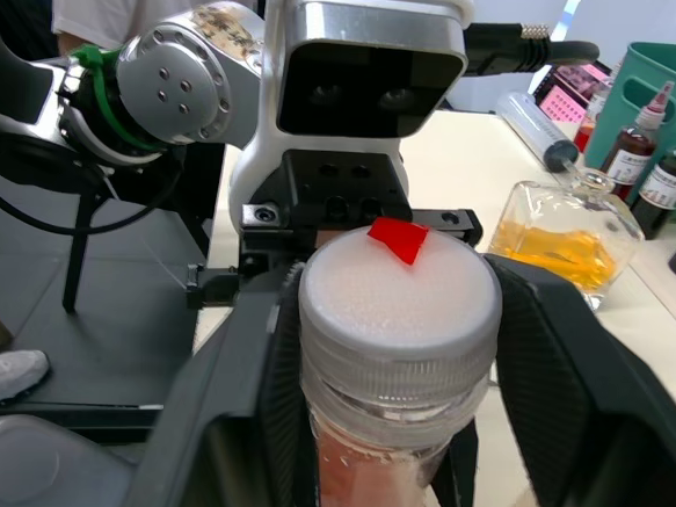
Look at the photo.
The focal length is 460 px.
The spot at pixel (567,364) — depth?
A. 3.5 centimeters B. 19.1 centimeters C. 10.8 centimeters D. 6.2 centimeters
D. 6.2 centimeters
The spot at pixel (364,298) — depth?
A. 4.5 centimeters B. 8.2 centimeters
B. 8.2 centimeters
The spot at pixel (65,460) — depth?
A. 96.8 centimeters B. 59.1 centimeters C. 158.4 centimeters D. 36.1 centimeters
D. 36.1 centimeters
